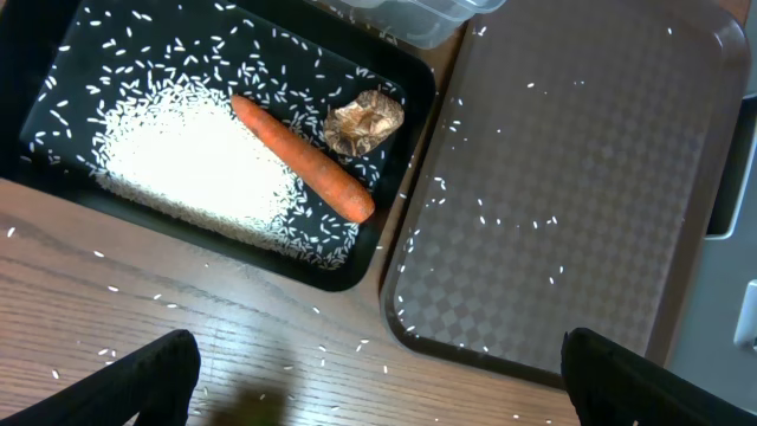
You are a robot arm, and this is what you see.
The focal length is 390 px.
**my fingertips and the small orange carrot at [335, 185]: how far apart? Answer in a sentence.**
The separation between the fingertips and the small orange carrot measures 0.203m.

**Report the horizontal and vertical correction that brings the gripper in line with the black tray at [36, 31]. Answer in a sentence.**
To point right at the black tray at [36, 31], I need to shift 0.230m to the left and 0.070m up.

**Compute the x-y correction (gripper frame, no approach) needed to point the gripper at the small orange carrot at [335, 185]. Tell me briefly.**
You'd move 0.034m to the left and 0.035m down.

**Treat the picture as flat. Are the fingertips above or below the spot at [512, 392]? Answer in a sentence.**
In the picture, the fingertips are above the spot at [512, 392].

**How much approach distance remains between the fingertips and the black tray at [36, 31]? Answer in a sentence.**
The approach depth from the fingertips to the black tray at [36, 31] is about 0.210m.

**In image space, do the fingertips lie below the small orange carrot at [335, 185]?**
Yes.

